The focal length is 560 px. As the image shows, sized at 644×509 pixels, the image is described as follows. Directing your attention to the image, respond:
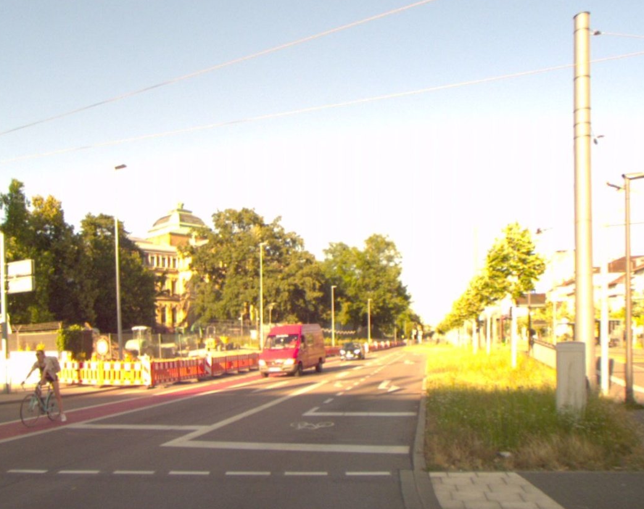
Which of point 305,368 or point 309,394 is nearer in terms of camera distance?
point 309,394

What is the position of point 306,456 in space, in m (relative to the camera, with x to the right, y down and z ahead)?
(-0.24, 2.85, 7.70)

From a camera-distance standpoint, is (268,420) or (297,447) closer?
(297,447)

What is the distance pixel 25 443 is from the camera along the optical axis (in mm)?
8871

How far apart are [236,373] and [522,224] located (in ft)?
52.7

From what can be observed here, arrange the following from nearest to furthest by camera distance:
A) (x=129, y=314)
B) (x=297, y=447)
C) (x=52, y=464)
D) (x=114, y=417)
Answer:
(x=52, y=464)
(x=297, y=447)
(x=114, y=417)
(x=129, y=314)

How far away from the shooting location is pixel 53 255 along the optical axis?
54233mm

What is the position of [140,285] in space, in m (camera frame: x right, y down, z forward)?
(-21.86, 3.52, 64.23)

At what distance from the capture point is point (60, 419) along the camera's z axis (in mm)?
10990

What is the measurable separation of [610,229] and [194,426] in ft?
36.9

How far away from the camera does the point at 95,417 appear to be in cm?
1237

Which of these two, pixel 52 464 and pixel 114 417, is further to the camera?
pixel 114 417

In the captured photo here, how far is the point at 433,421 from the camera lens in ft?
33.6

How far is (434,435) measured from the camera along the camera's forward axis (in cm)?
858

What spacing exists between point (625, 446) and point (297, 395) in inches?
395

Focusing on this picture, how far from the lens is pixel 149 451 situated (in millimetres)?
8218

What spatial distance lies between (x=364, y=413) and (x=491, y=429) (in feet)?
16.1

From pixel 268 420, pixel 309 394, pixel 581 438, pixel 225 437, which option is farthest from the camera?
pixel 309 394

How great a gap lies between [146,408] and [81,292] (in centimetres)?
4908

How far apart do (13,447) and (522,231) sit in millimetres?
18615

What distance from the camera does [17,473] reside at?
21.8ft

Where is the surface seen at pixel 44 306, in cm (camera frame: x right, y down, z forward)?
(-3084, 534, 5756)

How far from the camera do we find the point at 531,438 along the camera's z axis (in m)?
7.73
